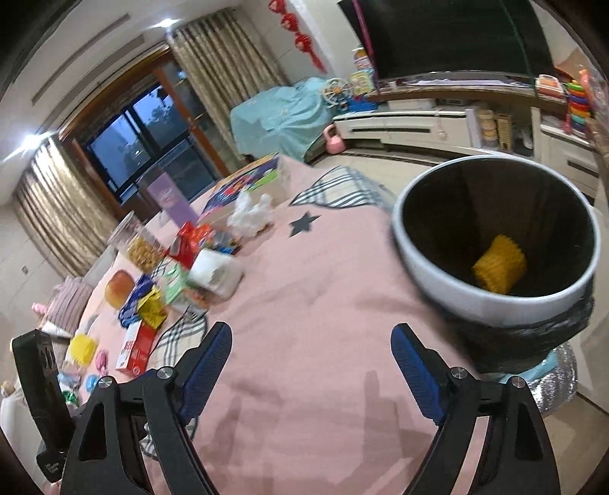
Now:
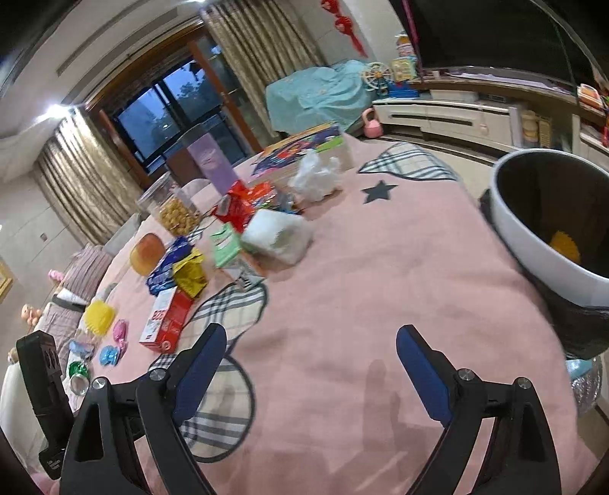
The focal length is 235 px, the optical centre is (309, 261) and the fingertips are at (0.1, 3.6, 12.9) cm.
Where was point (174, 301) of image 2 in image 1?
[140, 332]
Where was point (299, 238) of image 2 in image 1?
[229, 275]
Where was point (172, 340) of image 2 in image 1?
[141, 365]
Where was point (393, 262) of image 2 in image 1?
[302, 292]
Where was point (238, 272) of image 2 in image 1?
[185, 307]
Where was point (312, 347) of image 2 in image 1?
[237, 368]
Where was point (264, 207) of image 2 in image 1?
[205, 247]
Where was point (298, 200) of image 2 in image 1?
[237, 236]
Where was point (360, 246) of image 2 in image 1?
[278, 279]
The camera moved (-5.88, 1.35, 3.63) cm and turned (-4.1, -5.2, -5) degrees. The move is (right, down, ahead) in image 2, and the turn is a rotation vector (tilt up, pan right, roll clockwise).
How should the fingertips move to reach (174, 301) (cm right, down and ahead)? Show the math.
Match in image 1: (140, 332)
Lens distortion: too large to triangulate
Depth by eye ≈ 26.0 cm
Right of the camera ≈ -17.1 cm
Down from the camera ≈ 5.0 cm
Offset = (right, down, depth) − fingertips = (-17.1, 5.0, 26.0) − (0.1, 3.6, 12.9) = (-17.2, 1.4, 13.1) cm
Between the fingers? no
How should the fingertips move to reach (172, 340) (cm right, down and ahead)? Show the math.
Match in image 1: (141, 365)
Lens distortion: too large to triangulate
Depth by eye ≈ 23.8 cm
Right of the camera ≈ -16.6 cm
Down from the camera ≈ 9.5 cm
Offset = (right, down, depth) − fingertips = (-16.6, 9.5, 23.8) − (0.1, 3.6, 12.9) = (-16.7, 5.9, 10.9) cm
Between the fingers? no
